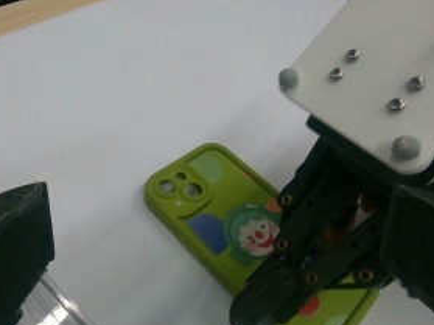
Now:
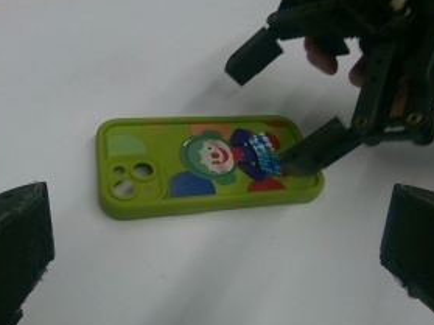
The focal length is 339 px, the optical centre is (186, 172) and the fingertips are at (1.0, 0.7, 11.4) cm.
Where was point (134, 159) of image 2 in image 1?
[199, 180]
